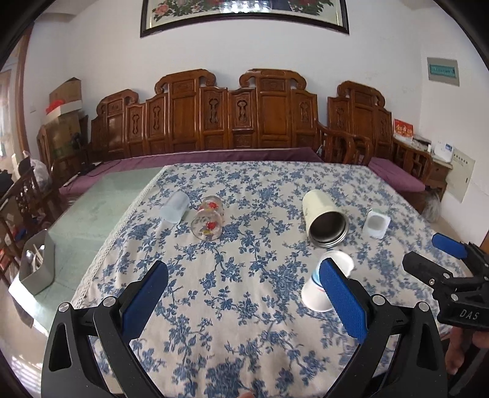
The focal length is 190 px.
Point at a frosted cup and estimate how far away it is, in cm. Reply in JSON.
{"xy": [175, 207], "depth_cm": 43.5}
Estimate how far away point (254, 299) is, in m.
0.282
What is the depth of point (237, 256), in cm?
36.2
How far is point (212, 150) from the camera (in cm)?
138.3
